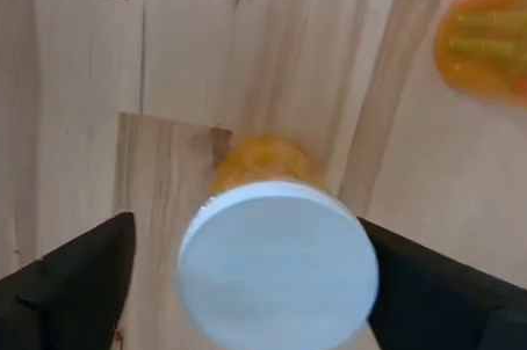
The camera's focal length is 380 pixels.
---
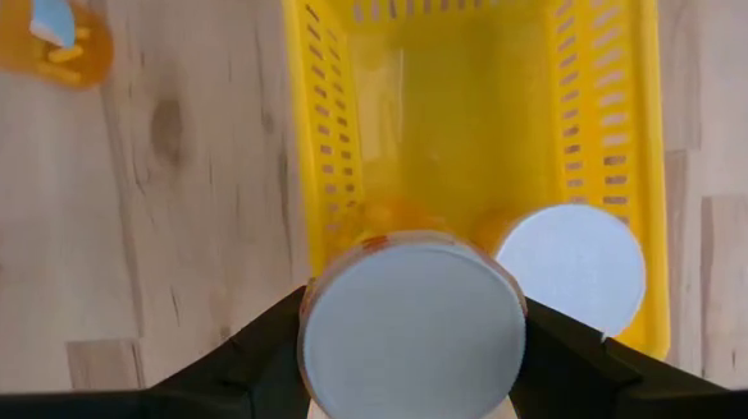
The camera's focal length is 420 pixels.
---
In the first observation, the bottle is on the right.
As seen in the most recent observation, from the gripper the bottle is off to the left.
